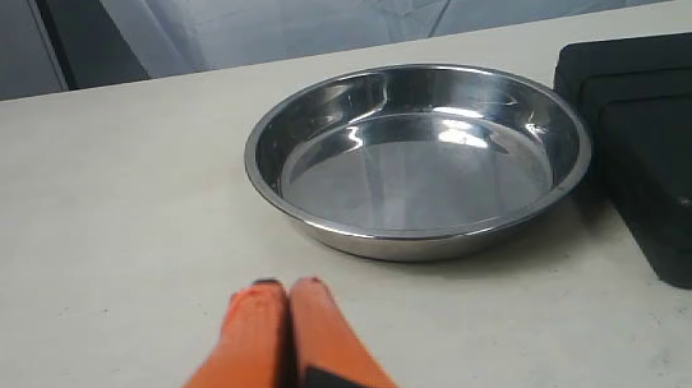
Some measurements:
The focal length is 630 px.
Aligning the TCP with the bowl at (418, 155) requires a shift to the right.
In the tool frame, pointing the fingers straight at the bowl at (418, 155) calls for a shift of 11 centimeters right and 10 centimeters down.
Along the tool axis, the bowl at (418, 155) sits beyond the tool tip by 36 centimeters.
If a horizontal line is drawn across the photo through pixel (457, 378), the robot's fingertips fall above it.
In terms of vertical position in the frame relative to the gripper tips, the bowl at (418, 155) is further up.
